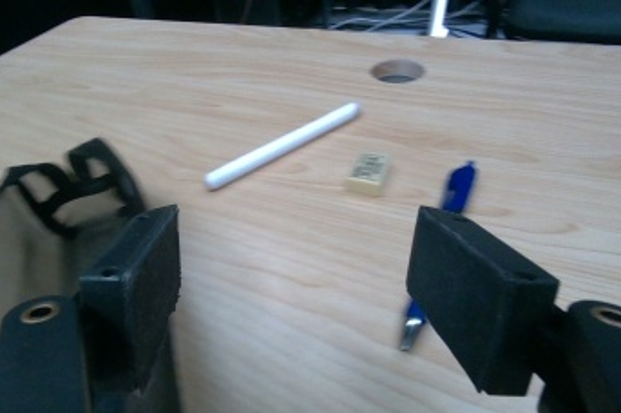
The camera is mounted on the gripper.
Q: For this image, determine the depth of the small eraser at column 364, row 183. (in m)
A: 0.258 m
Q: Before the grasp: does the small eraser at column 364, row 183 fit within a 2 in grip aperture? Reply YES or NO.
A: YES
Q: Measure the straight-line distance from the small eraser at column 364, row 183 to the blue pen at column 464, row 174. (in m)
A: 0.063 m
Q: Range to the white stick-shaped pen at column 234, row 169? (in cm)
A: 28.9 cm
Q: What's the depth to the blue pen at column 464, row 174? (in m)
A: 0.252 m
